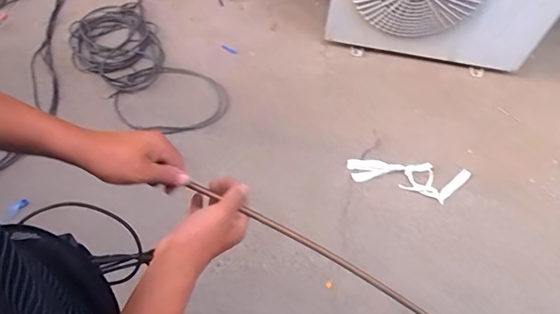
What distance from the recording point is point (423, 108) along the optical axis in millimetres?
2023

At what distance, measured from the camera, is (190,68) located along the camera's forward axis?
6.814 ft

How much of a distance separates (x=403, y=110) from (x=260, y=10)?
97.7cm

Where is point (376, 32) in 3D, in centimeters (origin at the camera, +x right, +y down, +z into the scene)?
(46.0, -59.4, 202.4)

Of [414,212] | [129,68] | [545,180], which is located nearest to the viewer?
[414,212]

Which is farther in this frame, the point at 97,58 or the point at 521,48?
the point at 97,58

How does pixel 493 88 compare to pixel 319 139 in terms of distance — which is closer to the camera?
pixel 319 139

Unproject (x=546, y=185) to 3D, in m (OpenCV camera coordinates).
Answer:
(1.133, 0.123, 1.808)

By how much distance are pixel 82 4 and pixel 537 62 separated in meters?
2.406

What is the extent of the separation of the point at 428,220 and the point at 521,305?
0.408 metres

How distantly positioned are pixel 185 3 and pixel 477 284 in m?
1.971

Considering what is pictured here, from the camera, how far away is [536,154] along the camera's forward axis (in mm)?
1894

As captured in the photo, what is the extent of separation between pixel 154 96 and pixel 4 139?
1.521 metres

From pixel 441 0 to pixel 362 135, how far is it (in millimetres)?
662

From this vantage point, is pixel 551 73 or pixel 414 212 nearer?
pixel 414 212

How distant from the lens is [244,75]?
2.064 metres

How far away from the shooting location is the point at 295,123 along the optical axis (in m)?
1.909

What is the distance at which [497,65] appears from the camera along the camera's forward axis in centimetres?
203.5

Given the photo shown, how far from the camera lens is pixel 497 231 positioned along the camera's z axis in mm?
1654

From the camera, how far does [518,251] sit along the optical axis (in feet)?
5.269

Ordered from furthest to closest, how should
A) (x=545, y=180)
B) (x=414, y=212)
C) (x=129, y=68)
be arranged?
(x=129, y=68)
(x=545, y=180)
(x=414, y=212)

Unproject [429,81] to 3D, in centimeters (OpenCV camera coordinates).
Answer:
(75.0, -38.0, 212.8)

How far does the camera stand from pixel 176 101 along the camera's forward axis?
6.375 feet
